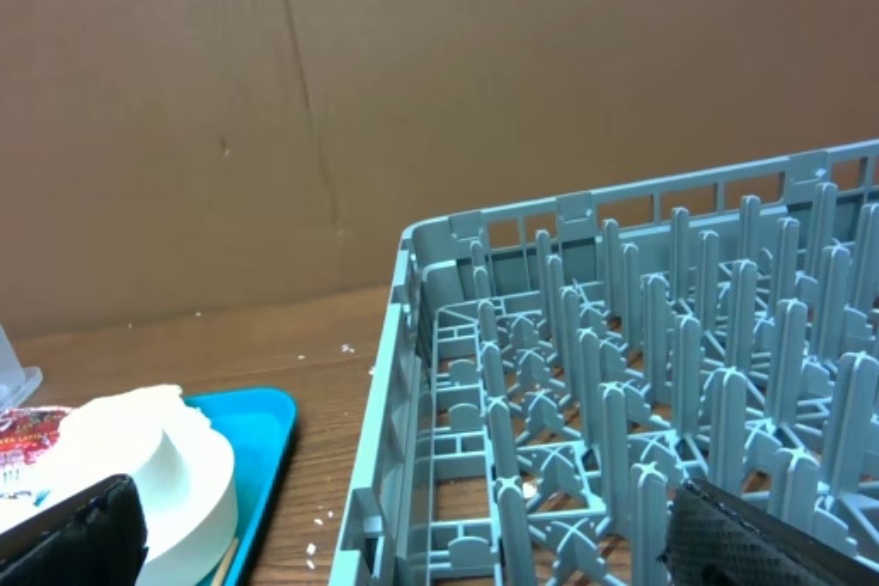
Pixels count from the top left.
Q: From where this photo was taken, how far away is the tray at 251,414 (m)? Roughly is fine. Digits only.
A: 0.46
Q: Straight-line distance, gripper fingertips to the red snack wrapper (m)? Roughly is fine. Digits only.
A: 0.44
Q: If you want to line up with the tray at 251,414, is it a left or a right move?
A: left
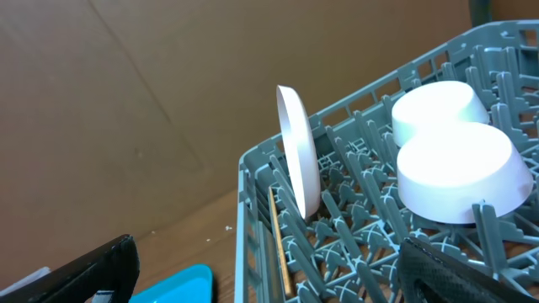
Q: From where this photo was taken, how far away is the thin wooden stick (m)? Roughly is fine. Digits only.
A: 0.33
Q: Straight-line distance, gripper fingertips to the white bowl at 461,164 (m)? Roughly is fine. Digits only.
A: 0.23
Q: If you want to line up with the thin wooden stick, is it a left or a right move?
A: right
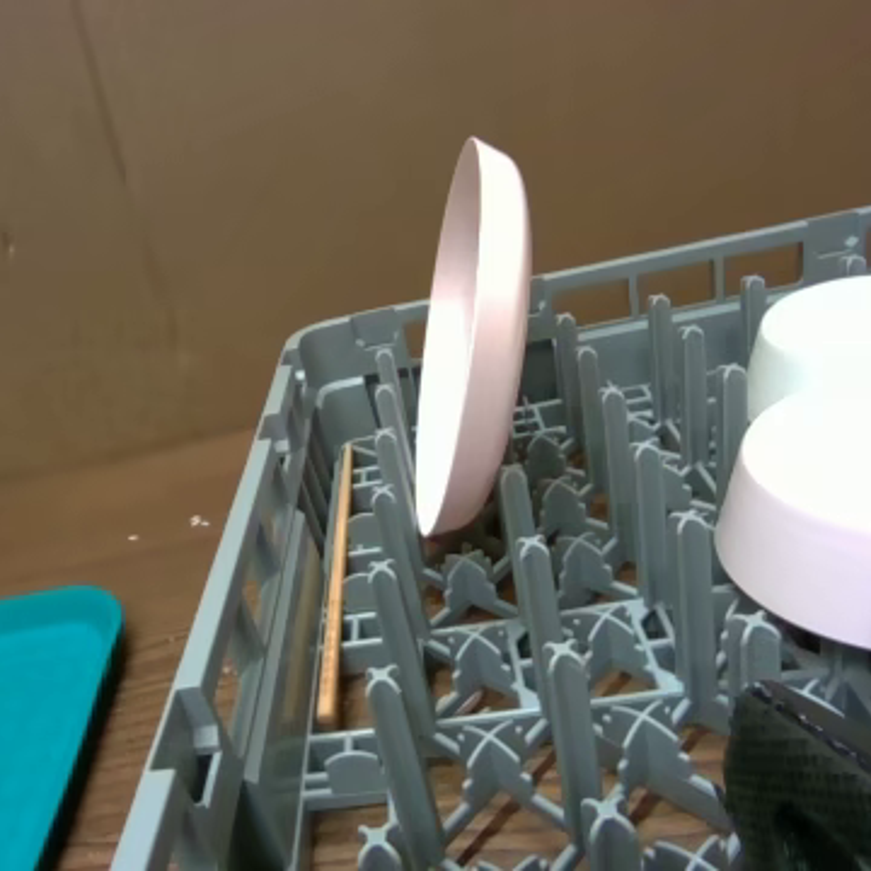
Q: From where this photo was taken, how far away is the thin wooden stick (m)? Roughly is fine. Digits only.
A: 0.32
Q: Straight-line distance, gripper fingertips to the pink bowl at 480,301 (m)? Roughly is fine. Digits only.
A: 0.21
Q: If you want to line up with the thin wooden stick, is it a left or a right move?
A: left
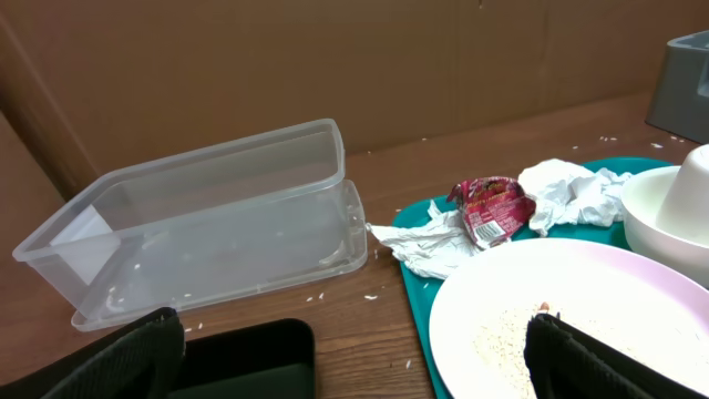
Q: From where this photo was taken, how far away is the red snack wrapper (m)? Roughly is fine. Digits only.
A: 0.34
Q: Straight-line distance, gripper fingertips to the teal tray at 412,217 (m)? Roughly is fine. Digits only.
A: 0.31
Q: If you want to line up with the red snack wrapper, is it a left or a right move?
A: right
